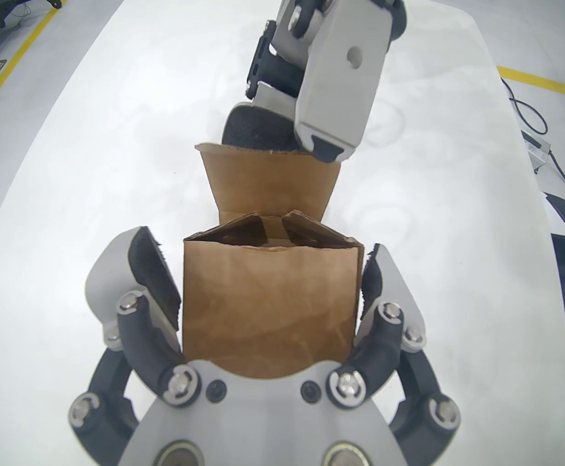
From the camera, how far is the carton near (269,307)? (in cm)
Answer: 9.8cm.
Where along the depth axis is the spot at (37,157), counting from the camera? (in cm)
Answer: 21.5cm.
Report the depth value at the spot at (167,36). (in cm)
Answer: 28.8cm.
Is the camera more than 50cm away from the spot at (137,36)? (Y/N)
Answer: N.
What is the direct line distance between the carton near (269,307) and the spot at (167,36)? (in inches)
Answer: 15.6in.
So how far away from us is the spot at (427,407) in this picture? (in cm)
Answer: 6.3cm.
